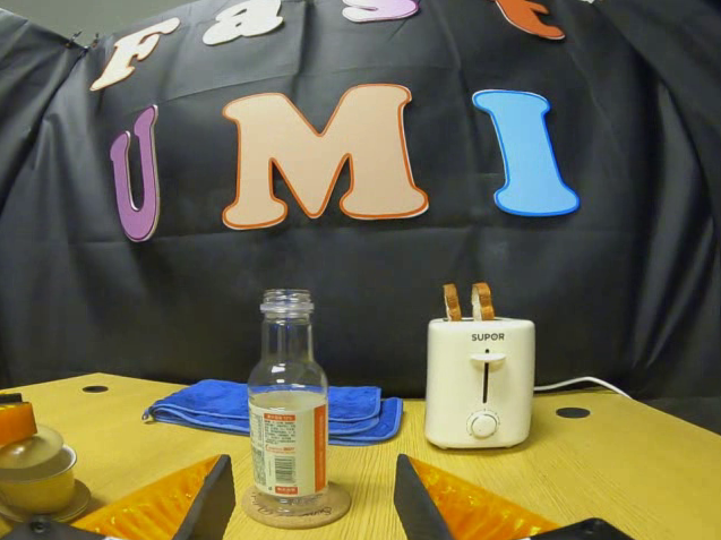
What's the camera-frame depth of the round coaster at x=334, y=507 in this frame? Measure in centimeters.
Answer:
Depth: 25.8 cm.
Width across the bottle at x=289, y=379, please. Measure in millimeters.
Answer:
That'd be about 56 mm.
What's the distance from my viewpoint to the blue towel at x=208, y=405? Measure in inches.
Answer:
I'd say 19.5 in.
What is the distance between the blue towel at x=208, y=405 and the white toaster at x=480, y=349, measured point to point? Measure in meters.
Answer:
It's about 0.382 m.
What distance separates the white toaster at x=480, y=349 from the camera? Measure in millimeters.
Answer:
Approximately 343 mm.
